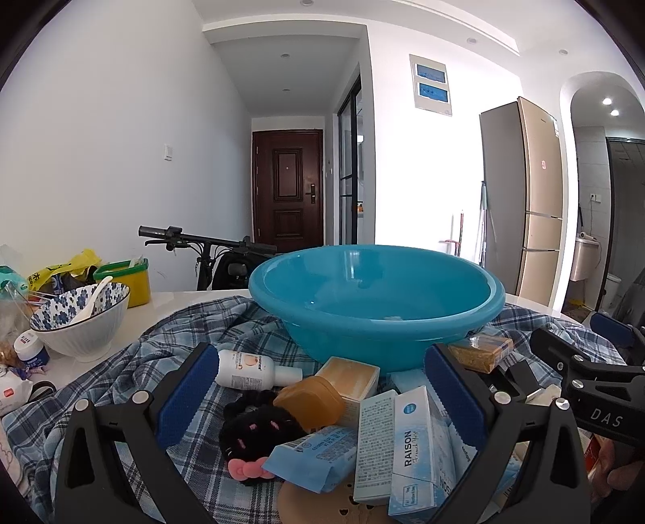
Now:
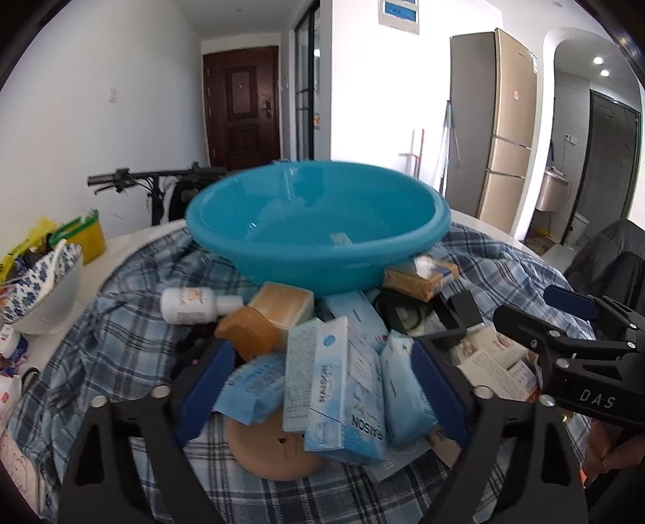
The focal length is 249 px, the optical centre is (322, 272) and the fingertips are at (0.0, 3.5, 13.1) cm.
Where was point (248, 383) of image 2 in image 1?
[318, 450]
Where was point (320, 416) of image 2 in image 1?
[407, 480]
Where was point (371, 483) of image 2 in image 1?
out of view
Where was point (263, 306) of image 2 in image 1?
[330, 378]
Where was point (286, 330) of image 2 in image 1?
[356, 402]
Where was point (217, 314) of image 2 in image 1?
[274, 383]
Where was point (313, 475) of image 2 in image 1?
out of view
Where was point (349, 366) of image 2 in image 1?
[433, 431]
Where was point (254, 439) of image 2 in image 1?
[314, 512]
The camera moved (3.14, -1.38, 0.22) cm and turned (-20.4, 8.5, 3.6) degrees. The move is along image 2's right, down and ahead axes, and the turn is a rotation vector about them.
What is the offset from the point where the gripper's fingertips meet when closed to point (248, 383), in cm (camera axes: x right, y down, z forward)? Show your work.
In image 1: (318, 450)
Lens distortion: too large to triangulate
Depth by eye ≈ 14.3 cm
Right of the camera ≈ -4.7 cm
Down from the camera ≈ 7.1 cm
Offset = (right, down, depth) - fingertips = (-4.7, 7.1, 14.3) - (0.0, 3.5, 13.1) = (-4.7, 3.6, 1.2) cm
Is that point where the fingertips would close? no
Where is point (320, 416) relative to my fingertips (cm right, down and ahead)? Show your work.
In image 1: (407, 480)
Lens distortion: too large to triangulate
Depth by eye ≈ 11.2 cm
Right of the camera ≈ -0.1 cm
Down from the camera ≈ 7.4 cm
Offset = (right, down, depth) - fingertips = (-0.1, 7.4, 11.2) - (0.0, 3.5, 13.1) = (-0.1, 3.9, -1.9) cm
Is that point where the fingertips would close? no
